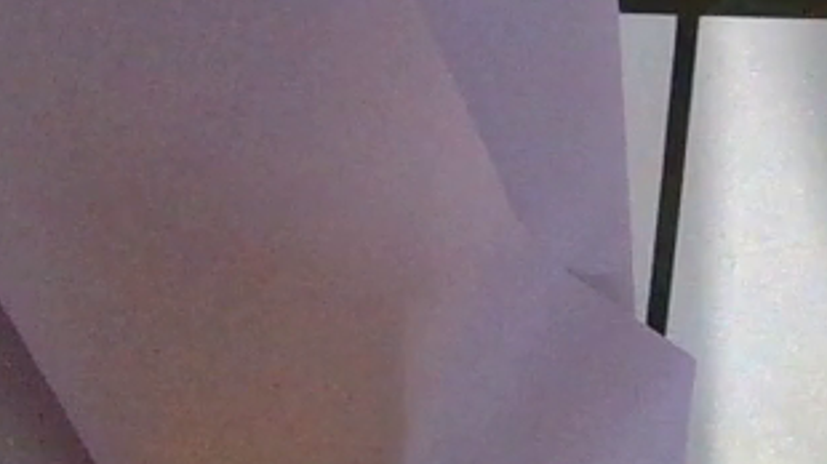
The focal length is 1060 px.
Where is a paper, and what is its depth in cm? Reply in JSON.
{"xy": [158, 73], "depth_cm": 7.2}
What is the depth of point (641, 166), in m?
0.11
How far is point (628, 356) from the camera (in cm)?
11.3
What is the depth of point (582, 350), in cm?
10.7
